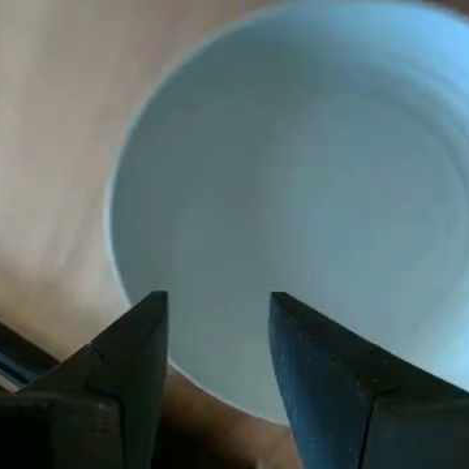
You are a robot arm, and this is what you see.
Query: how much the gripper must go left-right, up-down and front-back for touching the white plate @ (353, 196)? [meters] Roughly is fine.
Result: Right 0.07 m / up 0.01 m / forward 0.09 m.
